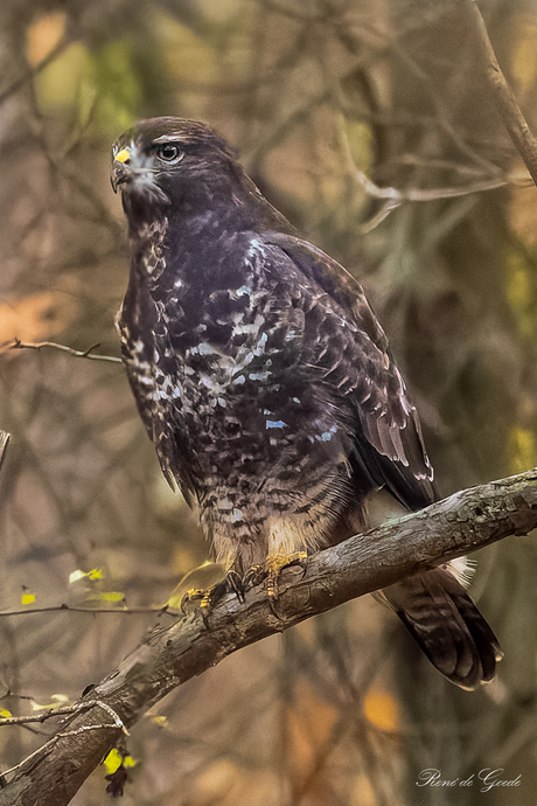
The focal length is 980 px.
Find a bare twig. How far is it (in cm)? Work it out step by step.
Pixel: (63, 348)
Endpoints: (4, 345), (120, 359)
Size in pixels = √((120 − 4)² + (359 − 345)²) = 117 px
Physical size ≈ 9.7 cm
Distance from the camera = focal length × physical size ÷ size in pixels = 980 × 9.7 ÷ 117 = 81.2 cm
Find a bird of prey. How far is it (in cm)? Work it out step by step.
Pixel: (271, 379)
Endpoints: (131, 131), (462, 687)
Size in pixels = √((462 − 131)² + (687 − 131)²) = 647 px
Physical size ≈ 50.7 cm
Distance from the camera = focal length × physical size ÷ size in pixels = 980 × 50.7 ÷ 647 = 76.8 cm
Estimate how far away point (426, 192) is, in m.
0.781
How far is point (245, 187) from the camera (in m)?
0.779
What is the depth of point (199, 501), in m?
0.779
